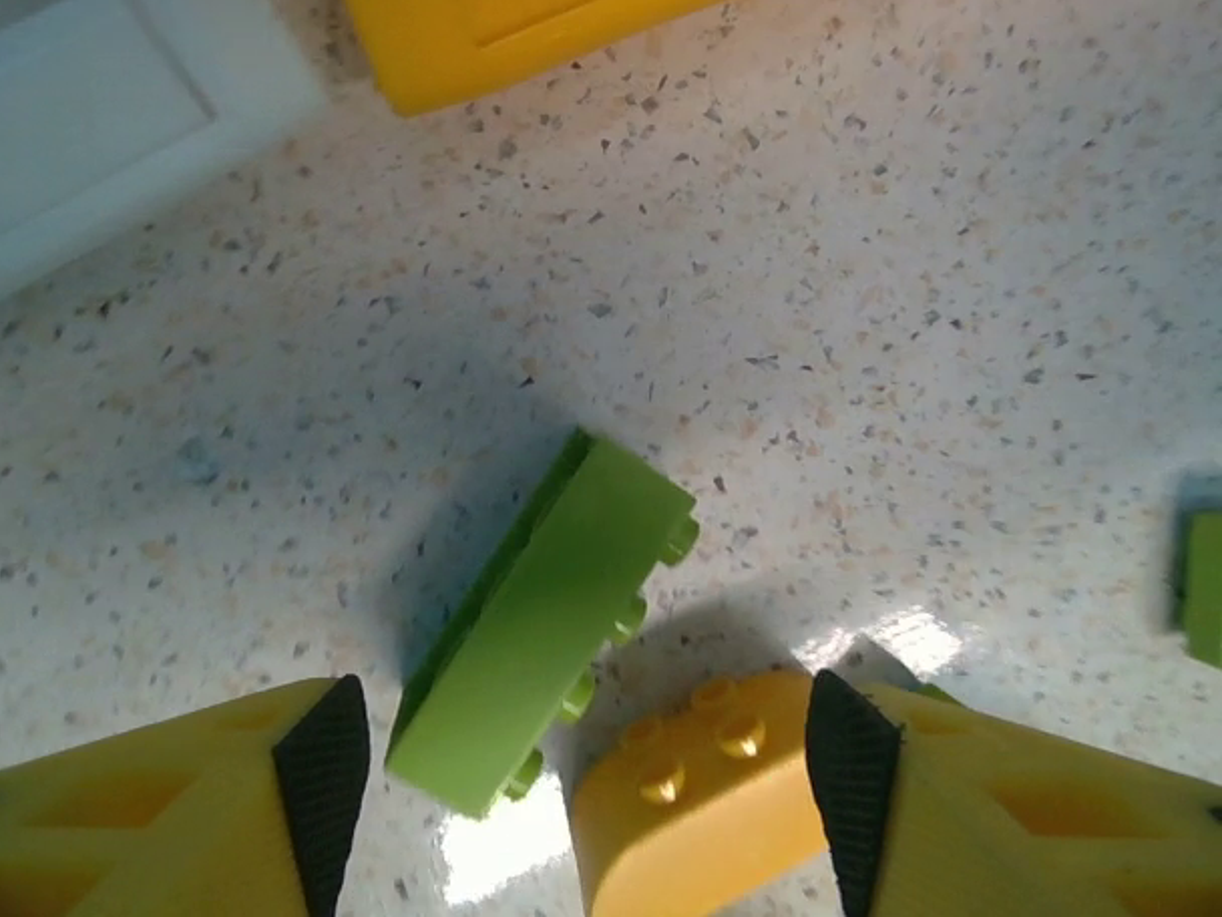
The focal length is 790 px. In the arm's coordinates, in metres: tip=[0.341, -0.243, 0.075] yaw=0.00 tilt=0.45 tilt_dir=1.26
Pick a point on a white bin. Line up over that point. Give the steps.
White bin: at (57, 135)
Going straight down, the gripper lands at: (562, 639)
Error right in the image ≈ -0.069 m
Error up in the image ≈ 0.074 m
Image right, in the arm's axes = (cos(yaw), sin(yaw)) = (cos(0.00), sin(0.00)) = (1.000, 0.000)
Image up, in the arm's axes = (-sin(yaw), cos(yaw)) = (0.000, 1.000)
Move = error right × image right + error up × image up = -0.069 × (1.000, 0.000) + 0.074 × (0.000, 1.000) = (-0.069, 0.074) m
Goal = tip + move = (0.341, -0.243) + (-0.069, 0.074) = (0.272, -0.169) m
Distance to move = √((-0.069)² + 0.074²) = 0.101 m
Lined up already (within 0.02 m)? 0.101 ≥ 0.02, so no
